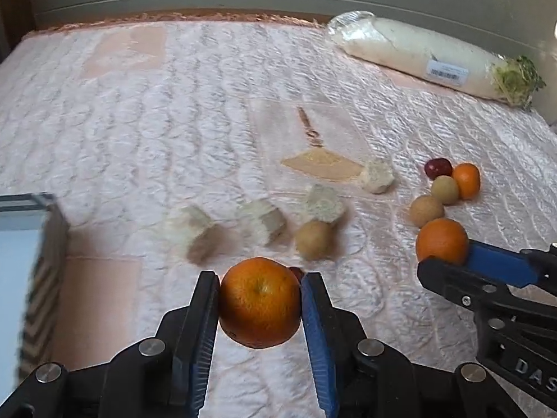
Query: If the small orange mandarin at pixel (466,180) were shoved straight toward the tan fan motif, which way would it slide in the camera's view, right or left?
Result: left
Query: Once the picture is rotated 180 degrees, which would have the larger top-origin y pixel value, the tan fan motif or the round tan fruit at pixel (313,239)?
Result: the tan fan motif
Query: To set a cup at the far left of the pair in the image, next to which object should it go, the tan fan motif or the small orange mandarin at pixel (466,180)?
Result: the tan fan motif
